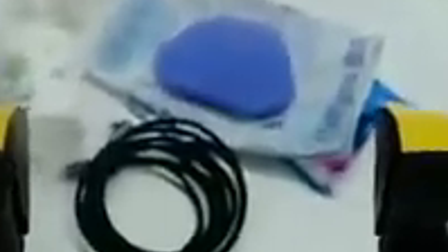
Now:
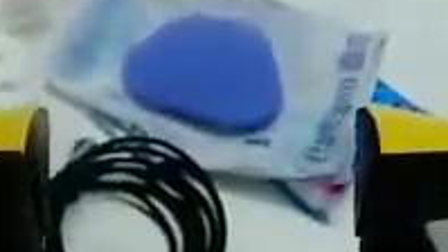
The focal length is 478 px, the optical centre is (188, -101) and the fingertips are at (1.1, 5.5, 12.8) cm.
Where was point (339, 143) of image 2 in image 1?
[342, 127]
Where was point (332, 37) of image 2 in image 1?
[338, 39]
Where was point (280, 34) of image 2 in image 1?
[294, 36]
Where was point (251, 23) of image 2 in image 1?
[269, 26]
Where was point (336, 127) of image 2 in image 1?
[340, 114]
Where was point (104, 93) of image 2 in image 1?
[138, 82]
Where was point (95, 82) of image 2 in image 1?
[130, 73]
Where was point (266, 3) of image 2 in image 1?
[283, 9]
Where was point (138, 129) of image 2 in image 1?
[168, 113]
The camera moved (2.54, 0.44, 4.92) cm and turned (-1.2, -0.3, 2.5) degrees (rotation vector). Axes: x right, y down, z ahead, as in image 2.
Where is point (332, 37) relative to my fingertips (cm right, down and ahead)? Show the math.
Match in image 1: (338, 39)
Lens distortion: too large to triangulate
Estimated depth ≈ 28.2 cm
Right of the camera ≈ 9.0 cm
Down from the camera ≈ 8.7 cm
From the fingertips = (right, down, depth) - fingertips = (9.0, 8.7, 28.2) - (1.1, 5.5, 12.8) = (7.9, 3.2, 15.4) cm
Between the fingers? no
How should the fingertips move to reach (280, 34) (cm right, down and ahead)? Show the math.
Match in image 1: (294, 36)
Lens distortion: small
Without the rotation = (294, 36) rotated by (1.2, 0.3, -2.5) degrees = (302, 21)
Shift in x = 302 - 280 = 22 px
Pixels from centre = 302 - 188 = 114 px
Depth = (focal length × move right - pixels from centre × move ahead) / shift = (478 × 2.54 - 114 × 4.92) / 22 = (1214.12 - 560.88) / 22 = 653.24 / 22 = 29.7 cm
Right of the camera ≈ 5.9 cm
Down from the camera ≈ 8.8 cm
From the fingertips = (right, down, depth) - fingertips = (5.9, 8.8, 29.7) - (1.1, 5.5, 12.8) = (4.8, 3.3, 16.9) cm
Between the fingers? no
